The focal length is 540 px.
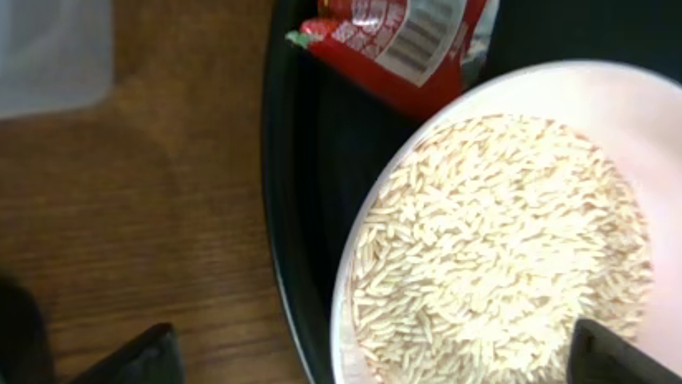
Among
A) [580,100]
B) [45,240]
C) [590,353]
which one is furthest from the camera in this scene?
[45,240]

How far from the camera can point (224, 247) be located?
166 mm

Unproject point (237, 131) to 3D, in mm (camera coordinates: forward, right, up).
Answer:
(163, -31, 18)

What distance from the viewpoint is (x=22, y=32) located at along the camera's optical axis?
151 millimetres

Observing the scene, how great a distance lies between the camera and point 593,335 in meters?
0.085

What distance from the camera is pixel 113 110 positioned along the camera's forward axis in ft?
0.518

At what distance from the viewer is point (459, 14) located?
0.143 metres

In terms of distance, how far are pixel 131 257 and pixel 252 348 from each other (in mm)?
45

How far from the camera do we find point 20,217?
15.8 cm

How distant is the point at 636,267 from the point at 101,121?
0.166 metres

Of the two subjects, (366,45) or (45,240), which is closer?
(366,45)

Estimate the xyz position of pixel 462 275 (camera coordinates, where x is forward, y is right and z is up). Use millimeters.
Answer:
(154, 35, -24)

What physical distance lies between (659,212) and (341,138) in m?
0.099

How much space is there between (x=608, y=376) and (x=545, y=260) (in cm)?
8.3

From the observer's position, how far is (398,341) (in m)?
0.152

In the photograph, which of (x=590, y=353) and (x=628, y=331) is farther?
(x=628, y=331)

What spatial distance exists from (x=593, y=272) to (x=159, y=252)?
0.430 ft

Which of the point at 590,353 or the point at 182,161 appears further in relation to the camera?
the point at 182,161

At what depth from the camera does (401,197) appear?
0.481 ft

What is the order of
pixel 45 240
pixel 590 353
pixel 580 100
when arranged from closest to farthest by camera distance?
1. pixel 590 353
2. pixel 580 100
3. pixel 45 240

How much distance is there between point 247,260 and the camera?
0.550 feet

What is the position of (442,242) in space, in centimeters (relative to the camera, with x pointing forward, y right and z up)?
(15.1, 2.9, -1.4)

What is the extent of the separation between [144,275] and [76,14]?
0.077 metres
